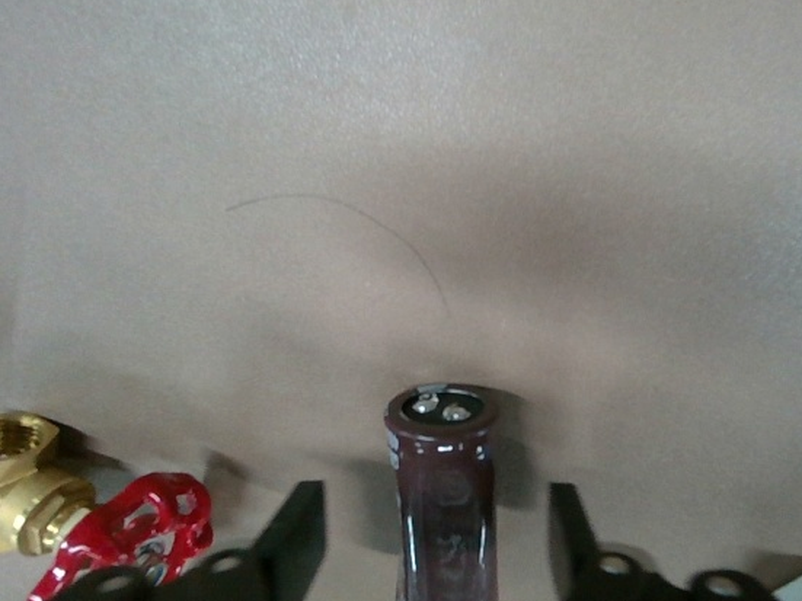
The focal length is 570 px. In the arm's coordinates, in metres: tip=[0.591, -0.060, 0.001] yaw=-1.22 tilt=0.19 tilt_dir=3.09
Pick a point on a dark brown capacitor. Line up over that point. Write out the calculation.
Dark brown capacitor: at (444, 528)
Going straight down, the gripper lands at: (435, 527)
Error right in the image ≈ 0.005 m
Error up in the image ≈ 0.015 m
Image right, in the arm's axes = (cos(yaw), sin(yaw)) = (cos(-1.22), sin(-1.22)) = (0.344, -0.939)
Image up, in the arm's axes = (-sin(yaw), cos(yaw)) = (0.939, 0.344)
Move = error right * image right + error up * image up = 0.005 * (0.344, -0.939) + 0.015 * (0.939, 0.344) = (0.016, 0.000) m
Goal = tip + move = (0.591, -0.060) + (0.016, 0.000) = (0.607, -0.060) m
Length of the move = sqrt(0.016^2 + 0.000^2) = 0.016 m
Lined up before moving (within 0.02 m)? 0.016 < 0.02, so yes
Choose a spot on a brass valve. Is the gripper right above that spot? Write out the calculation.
Brass valve: at (37, 476)
Going straight down, the gripper lands at: (435, 527)
Error right in the image ≈ -0.112 m
Error up in the image ≈ 0.019 m
Image right, in the arm's axes = (cos(yaw), sin(yaw)) = (cos(-1.22), sin(-1.22)) = (0.344, -0.939)
Image up, in the arm's axes = (-sin(yaw), cos(yaw)) = (0.939, 0.344)
Move = error right * image right + error up * image up = -0.112 * (0.344, -0.939) + 0.019 * (0.939, 0.344) = (-0.021, 0.112) m
Goal = tip + move = (0.591, -0.060) + (-0.021, 0.112) = (0.570, 0.052) m
Length of the move = sqrt((-0.021)^2 + 0.112^2) = 0.114 m
Lined up (within 0.02 m)? 0.114 >= 0.02, so no
